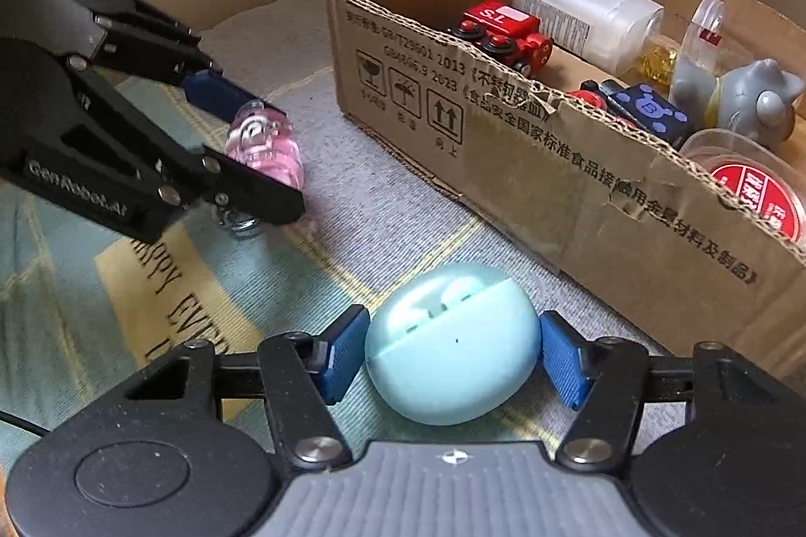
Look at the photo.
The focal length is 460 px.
**distance from camera to the mint-green earbud case?
Options: 120 mm | 230 mm | 442 mm | 63 mm**
120 mm

**Hey, how wide's the mint-green earbud case?
Options: 33 mm | 79 mm | 51 mm**
51 mm

